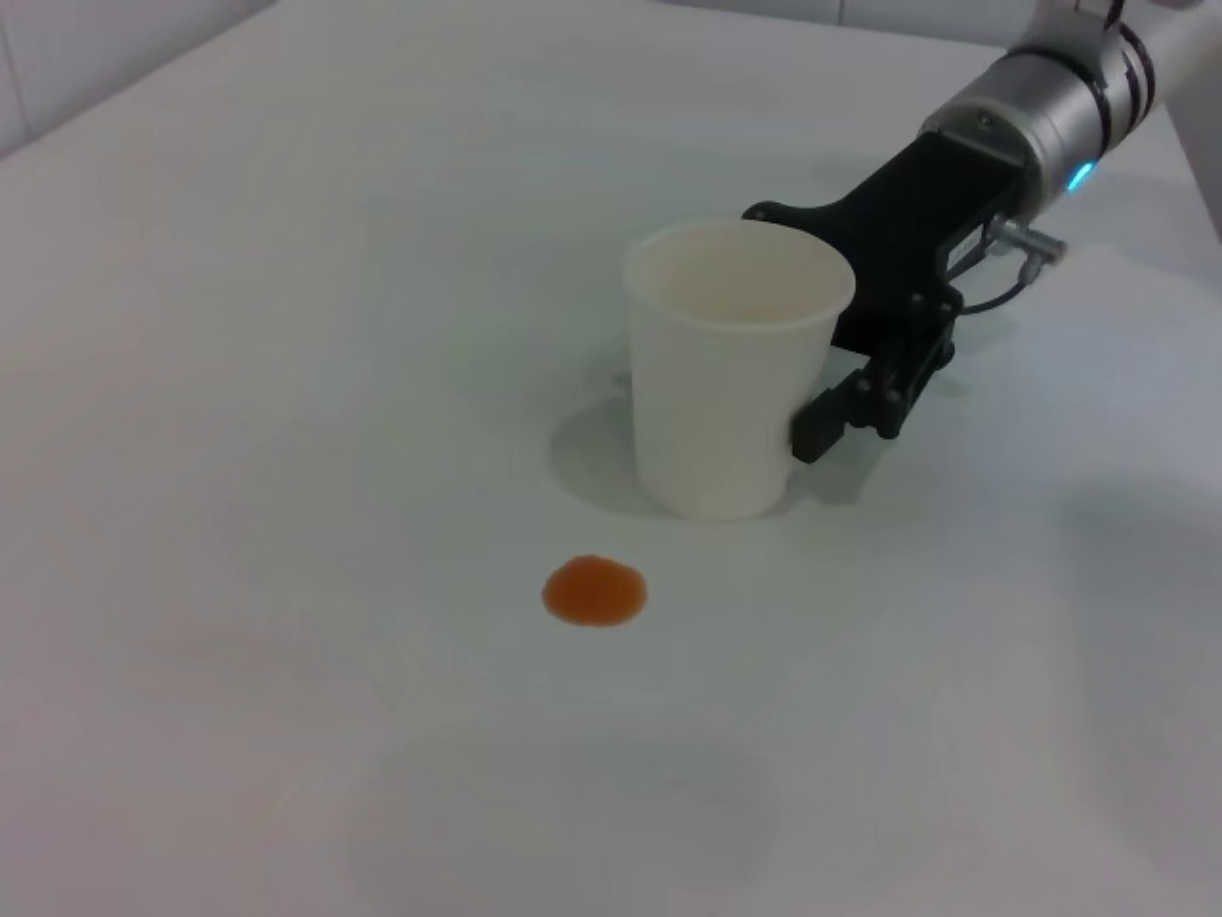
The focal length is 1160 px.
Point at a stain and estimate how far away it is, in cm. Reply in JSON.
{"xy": [594, 591], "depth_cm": 35.8}
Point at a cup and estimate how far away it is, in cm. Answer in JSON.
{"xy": [736, 365], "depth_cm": 35.1}
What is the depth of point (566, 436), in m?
0.421
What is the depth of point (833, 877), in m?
0.284
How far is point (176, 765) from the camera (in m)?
0.296
